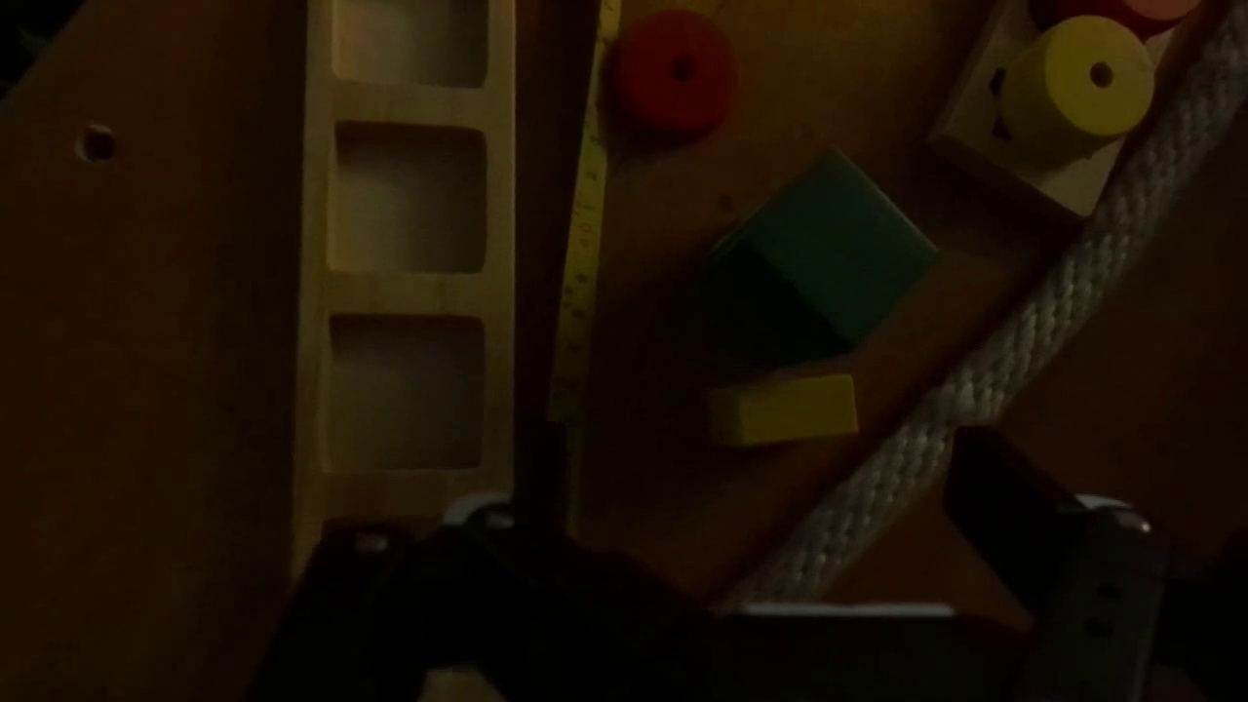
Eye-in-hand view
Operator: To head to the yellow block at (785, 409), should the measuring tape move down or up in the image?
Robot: Down
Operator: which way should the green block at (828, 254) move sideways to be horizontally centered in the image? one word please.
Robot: Left
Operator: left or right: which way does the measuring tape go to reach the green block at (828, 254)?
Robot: Right
